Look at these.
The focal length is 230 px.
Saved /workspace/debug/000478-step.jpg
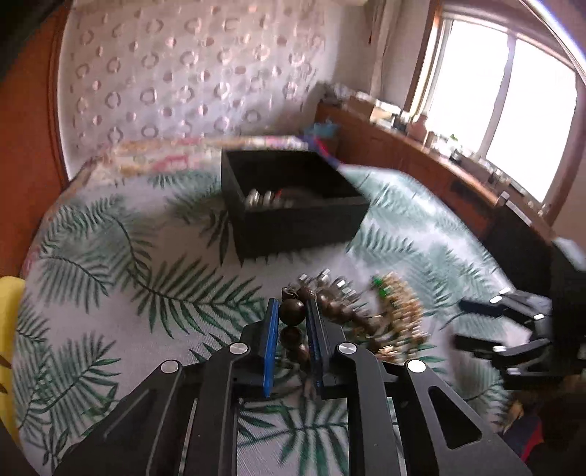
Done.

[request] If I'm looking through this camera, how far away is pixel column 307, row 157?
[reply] 28.4 centimetres
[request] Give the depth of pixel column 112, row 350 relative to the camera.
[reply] 11.2 centimetres
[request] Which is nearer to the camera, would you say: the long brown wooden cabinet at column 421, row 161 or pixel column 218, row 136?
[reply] the long brown wooden cabinet at column 421, row 161
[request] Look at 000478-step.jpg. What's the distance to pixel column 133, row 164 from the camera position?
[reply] 83.5 centimetres
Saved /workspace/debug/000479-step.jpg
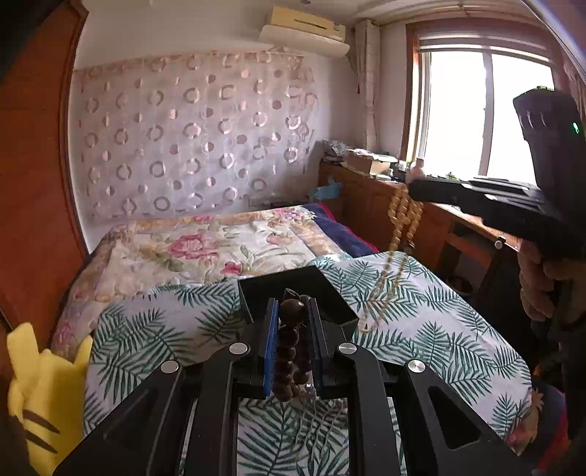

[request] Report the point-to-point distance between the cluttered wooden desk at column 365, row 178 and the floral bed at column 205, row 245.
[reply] 134.2 centimetres
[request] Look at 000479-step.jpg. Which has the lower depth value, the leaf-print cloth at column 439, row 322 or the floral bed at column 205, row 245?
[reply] the leaf-print cloth
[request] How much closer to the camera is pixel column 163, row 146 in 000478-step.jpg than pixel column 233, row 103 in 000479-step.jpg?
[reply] 59.9 centimetres
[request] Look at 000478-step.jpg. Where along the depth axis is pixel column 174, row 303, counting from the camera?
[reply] 15.5 centimetres
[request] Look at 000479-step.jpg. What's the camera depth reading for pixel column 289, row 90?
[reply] 173.6 centimetres
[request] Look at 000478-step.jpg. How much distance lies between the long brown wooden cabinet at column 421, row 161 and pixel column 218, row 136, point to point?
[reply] 168.1 centimetres
